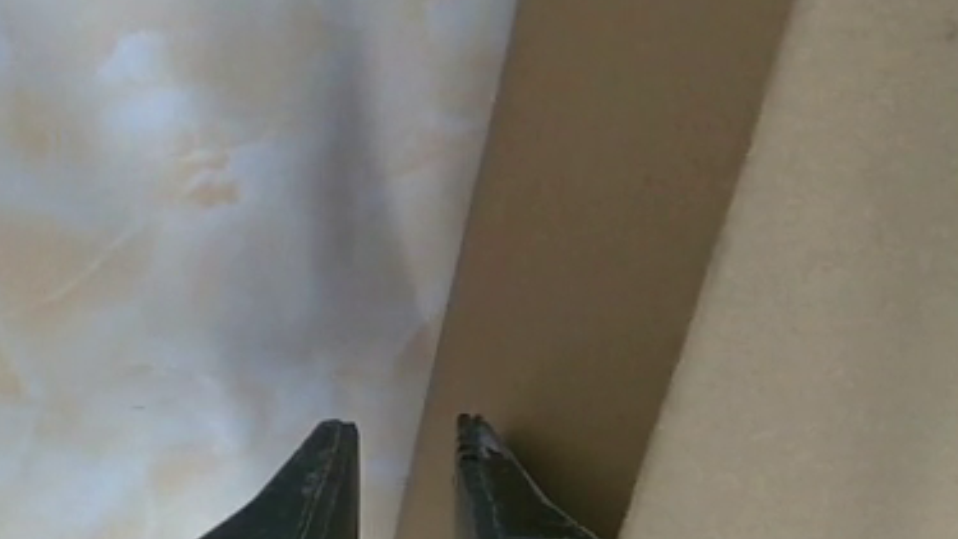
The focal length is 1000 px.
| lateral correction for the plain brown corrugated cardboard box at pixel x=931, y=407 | right |
